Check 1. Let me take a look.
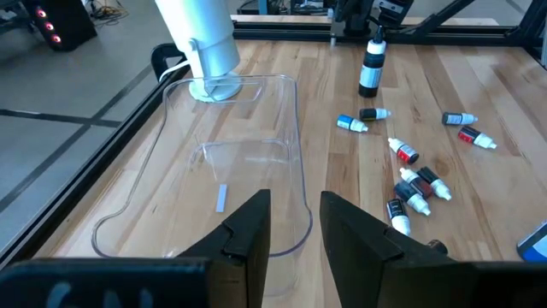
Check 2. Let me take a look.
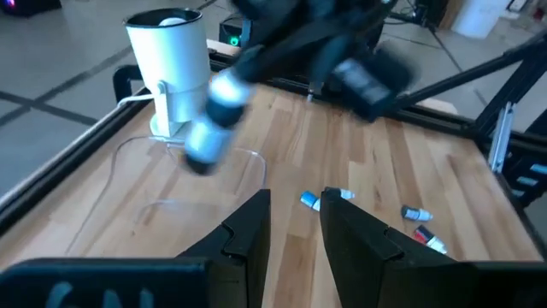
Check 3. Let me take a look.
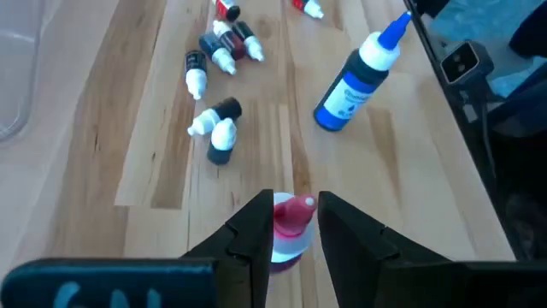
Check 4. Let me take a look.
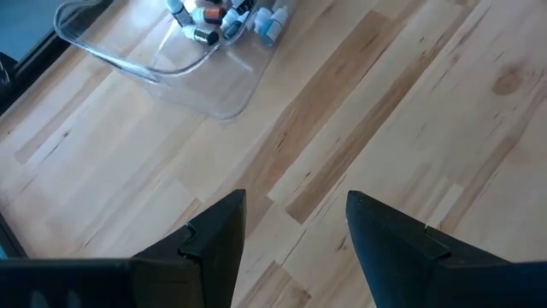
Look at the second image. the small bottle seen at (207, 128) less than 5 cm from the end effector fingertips no
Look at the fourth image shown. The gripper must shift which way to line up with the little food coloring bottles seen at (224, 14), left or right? left
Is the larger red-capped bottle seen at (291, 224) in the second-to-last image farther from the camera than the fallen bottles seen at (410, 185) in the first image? no
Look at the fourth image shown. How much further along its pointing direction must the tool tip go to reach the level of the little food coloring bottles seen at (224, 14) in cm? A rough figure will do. 28
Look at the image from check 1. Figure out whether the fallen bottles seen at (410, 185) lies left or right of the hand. right
